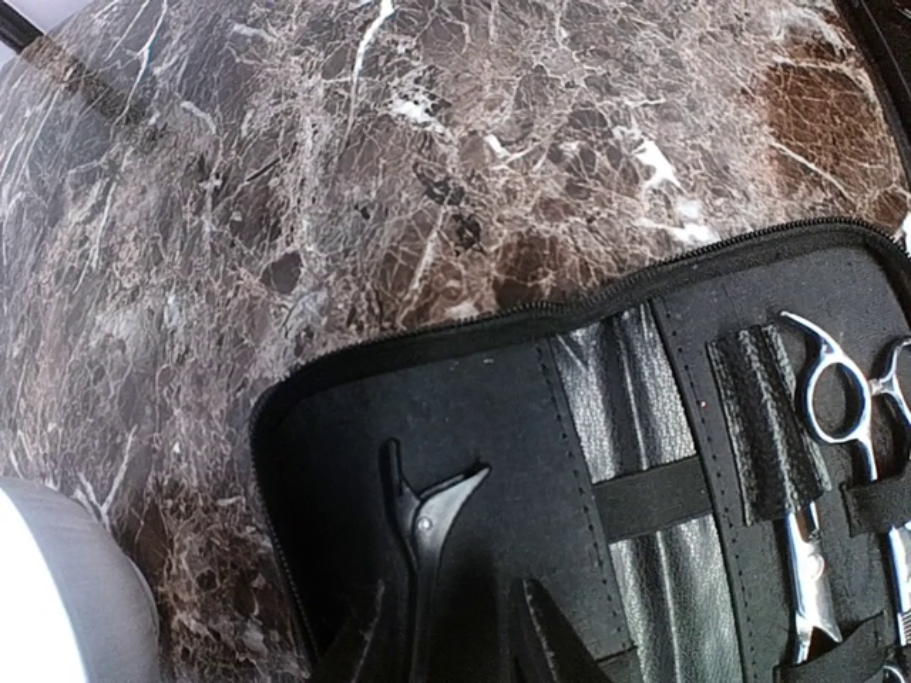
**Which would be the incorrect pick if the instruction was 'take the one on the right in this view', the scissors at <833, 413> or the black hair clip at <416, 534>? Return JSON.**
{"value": "the black hair clip"}

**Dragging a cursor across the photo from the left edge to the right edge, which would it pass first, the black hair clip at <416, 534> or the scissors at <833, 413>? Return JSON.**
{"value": "the black hair clip"}

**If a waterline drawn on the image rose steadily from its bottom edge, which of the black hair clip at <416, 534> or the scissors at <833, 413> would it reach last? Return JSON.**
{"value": "the scissors"}

